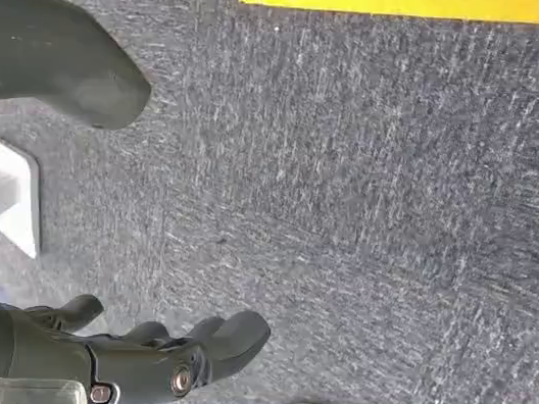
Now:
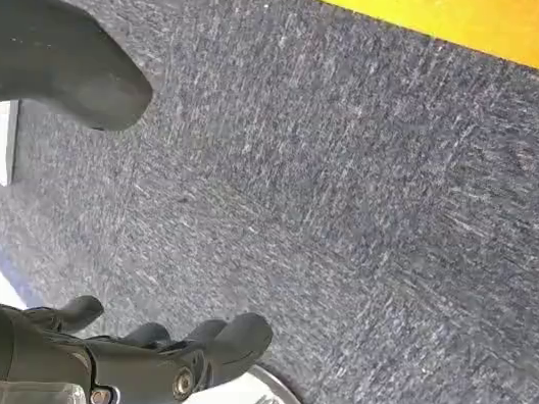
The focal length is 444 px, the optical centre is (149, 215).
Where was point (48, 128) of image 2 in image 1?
[71, 192]
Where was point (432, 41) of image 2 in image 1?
[465, 24]
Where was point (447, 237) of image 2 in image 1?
[533, 228]
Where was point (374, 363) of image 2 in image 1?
[476, 389]
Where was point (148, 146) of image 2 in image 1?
[176, 191]
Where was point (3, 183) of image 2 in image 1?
[32, 255]
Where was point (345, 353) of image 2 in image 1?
[438, 382]
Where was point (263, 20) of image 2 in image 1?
[276, 43]
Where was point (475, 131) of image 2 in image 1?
[538, 106]
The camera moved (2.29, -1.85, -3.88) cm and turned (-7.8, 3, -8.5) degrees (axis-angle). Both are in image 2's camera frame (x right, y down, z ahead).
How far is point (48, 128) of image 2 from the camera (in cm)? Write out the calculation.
Same point in image 1: (71, 192)
Lens distortion: small
Without the rotation = (71, 192) rotated by (7.8, -3, 8.5) degrees = (54, 117)
Shift in y = 117 - 128 = -11 px
Pixels from centre = 117 - 215 = -98 px
Depth = (focal length * move down - pixels from centre * move ahead) / shift = (444 * (-1.85) - (-98) * (-3.88)) / (-11) = (-821.4 - 380.24) / (-11) = -1201.64 / (-11) = 109.2 cm
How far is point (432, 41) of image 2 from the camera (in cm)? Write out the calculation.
Same point in image 1: (465, 24)
Lens distortion: small
Without the rotation = (465, 24) rotated by (7.8, -3, 8.5) degrees = (479, 7)
Shift in x = 479 - 432 = 47 px
Pixels from centre = 479 - 149 = 330 px
Depth = (focal length * move right - pixels from centre * move ahead) / shift = (444 * 2.29 - 330 * (-3.88)) / 47 = (1016.76 - (-1280.4)) / 47 = 2297.16 / 47 = 48.9 cm
